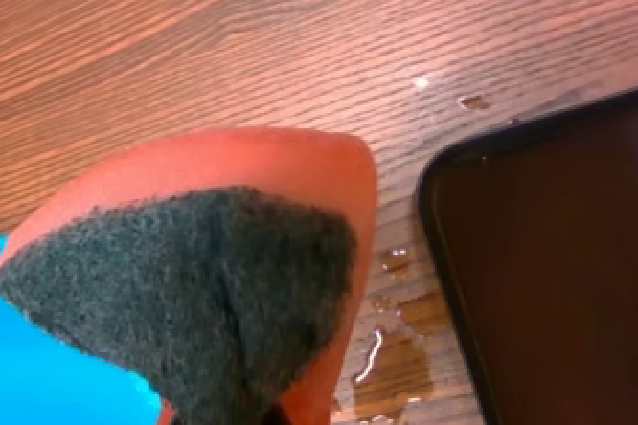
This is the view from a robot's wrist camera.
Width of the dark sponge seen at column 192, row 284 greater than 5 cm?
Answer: No
